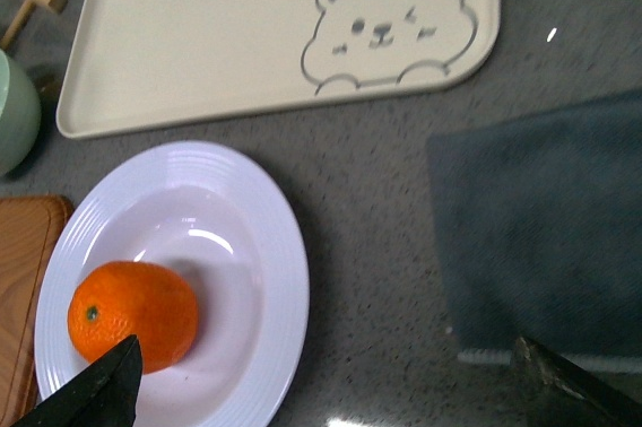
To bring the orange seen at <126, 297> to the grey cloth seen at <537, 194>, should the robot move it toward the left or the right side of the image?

Right

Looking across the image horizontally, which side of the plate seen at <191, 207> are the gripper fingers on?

Right

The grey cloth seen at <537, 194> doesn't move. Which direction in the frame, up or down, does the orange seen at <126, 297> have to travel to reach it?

Up

